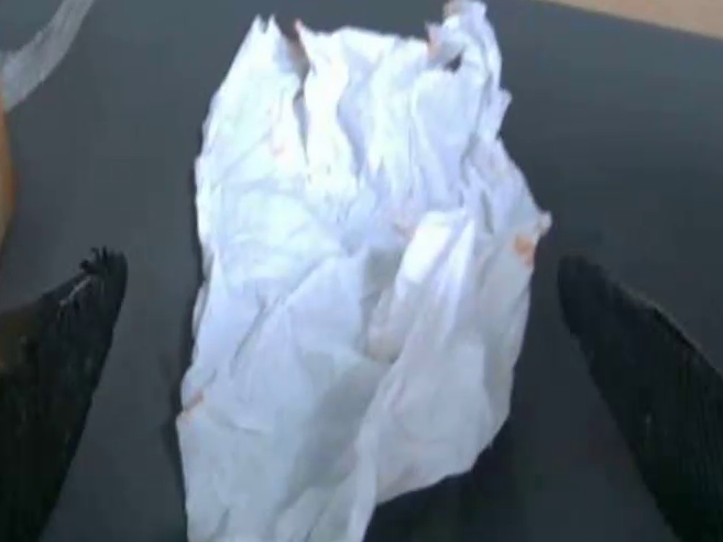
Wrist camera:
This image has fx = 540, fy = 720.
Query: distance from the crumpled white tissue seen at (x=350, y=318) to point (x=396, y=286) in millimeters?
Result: 11
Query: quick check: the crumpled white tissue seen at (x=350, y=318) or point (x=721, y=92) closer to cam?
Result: crumpled white tissue seen at (x=350, y=318)
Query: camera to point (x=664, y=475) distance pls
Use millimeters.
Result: 98
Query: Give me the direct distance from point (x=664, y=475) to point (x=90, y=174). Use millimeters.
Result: 137
